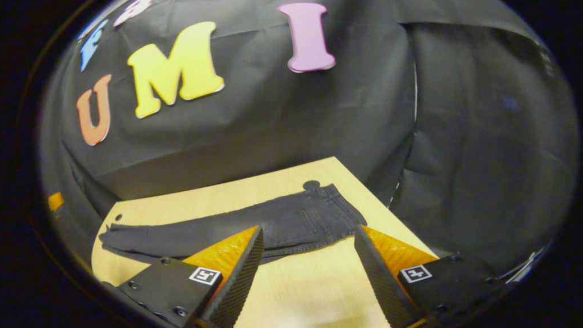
How far would I have to move to get from pixel <321, 152> to pixel <188, 68> in a straight line in mm?
=> 644 mm
How far would I have to move to get from pixel <412, 155> to pixel <300, 270> in a straight line in mm?
=> 738 mm
How far would I have to move to get from pixel <262, 23> to pixel <257, 145> in a straight line in mm?
=> 546 mm
whats closer to the camera pixel <262, 23> or pixel <411, 203>
=> pixel <262, 23>
Looking at this photo, what's the depth of pixel <257, 145> in mm?
=> 646 mm
How do pixel <188, 68> and pixel <412, 155> compare, which is closer to the camera?
=> pixel <188, 68>
What's the depth to pixel <321, 152> in mm?
=> 690 mm
